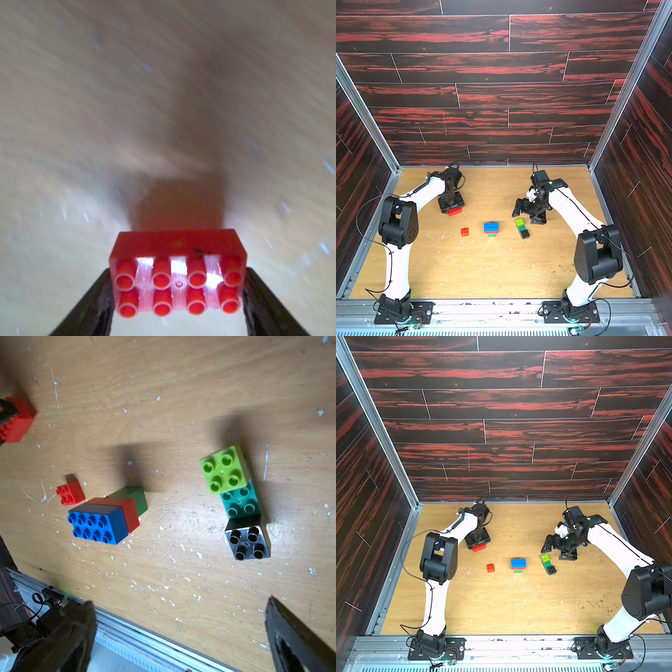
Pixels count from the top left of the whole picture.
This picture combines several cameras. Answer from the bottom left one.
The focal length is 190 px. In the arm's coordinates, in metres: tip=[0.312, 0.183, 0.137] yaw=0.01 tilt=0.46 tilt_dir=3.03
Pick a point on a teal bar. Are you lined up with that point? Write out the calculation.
Teal bar: pixel (241, 503)
Going straight down, the gripper lands at: (225, 517)
Error right in the image ≈ 0.011 m
Error up in the image ≈ 0.015 m
Image right, in the arm's axes = (cos(yaw), sin(yaw)) = (cos(0.01), sin(0.01)) = (1.000, 0.010)
Image up, in the arm's axes = (-sin(yaw), cos(yaw)) = (-0.010, 1.000)
Move = error right × image right + error up × image up = 0.011 × (1.000, 0.010) + 0.015 × (-0.010, 1.000) = (0.011, 0.015) m
Target = tip + move = (0.312, 0.183) + (0.011, 0.015) = (0.323, 0.198) m
Distance to move = √(0.011² + 0.015²) = 0.019 m
Lined up (within 0.02 m)? 0.019 < 0.02, so yes
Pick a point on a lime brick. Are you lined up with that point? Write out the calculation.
Lime brick: pixel (223, 469)
Going straight down, the gripper lands at: (225, 517)
Error right in the image ≈ -0.005 m
Error up in the image ≈ 0.047 m
Image right, in the arm's axes = (cos(yaw), sin(yaw)) = (cos(0.01), sin(0.01)) = (1.000, 0.010)
Image up, in the arm's axes = (-sin(yaw), cos(yaw)) = (-0.010, 1.000)
Move = error right × image right + error up × image up = -0.005 × (1.000, 0.010) + 0.047 × (-0.010, 1.000) = (-0.005, 0.047) m
Target = tip + move = (0.312, 0.183) + (-0.005, 0.047) = (0.307, 0.230) m
Distance to move = √((-0.005)² + 0.047²) = 0.047 m
Lined up (within 0.02 m)? 0.047 ≥ 0.02, so no
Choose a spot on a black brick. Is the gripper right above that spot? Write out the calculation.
Black brick: pixel (247, 542)
Going straight down, the gripper lands at: (225, 517)
Error right in the image ≈ 0.023 m
Error up in the image ≈ -0.010 m
Image right, in the arm's axes = (cos(yaw), sin(yaw)) = (cos(0.01), sin(0.01)) = (1.000, 0.010)
Image up, in the arm's axes = (-sin(yaw), cos(yaw)) = (-0.010, 1.000)
Move = error right × image right + error up × image up = 0.023 × (1.000, 0.010) + (-0.010) × (-0.010, 1.000) = (0.023, -0.010) m
Target = tip + move = (0.312, 0.183) + (0.023, -0.010) = (0.335, 0.173) m
Distance to move = √(0.023² + (-0.010)²) = 0.025 m
Lined up (within 0.02 m)? 0.025 ≥ 0.02, so no
